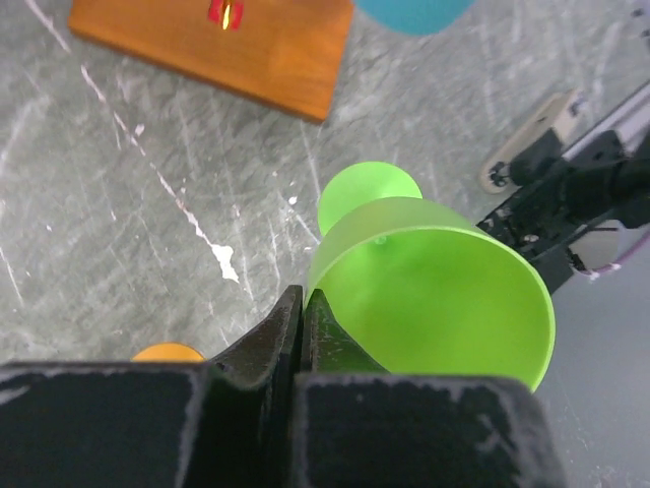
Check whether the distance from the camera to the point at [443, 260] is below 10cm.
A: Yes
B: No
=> B
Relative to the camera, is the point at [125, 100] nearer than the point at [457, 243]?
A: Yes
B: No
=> B
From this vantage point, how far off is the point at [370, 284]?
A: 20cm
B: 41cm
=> A
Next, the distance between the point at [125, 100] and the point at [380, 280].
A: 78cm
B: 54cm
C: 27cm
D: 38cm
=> C
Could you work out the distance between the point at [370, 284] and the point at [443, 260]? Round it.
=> 4cm
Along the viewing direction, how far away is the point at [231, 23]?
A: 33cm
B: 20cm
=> A
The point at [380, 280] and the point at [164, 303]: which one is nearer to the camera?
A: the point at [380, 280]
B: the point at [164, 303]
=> A
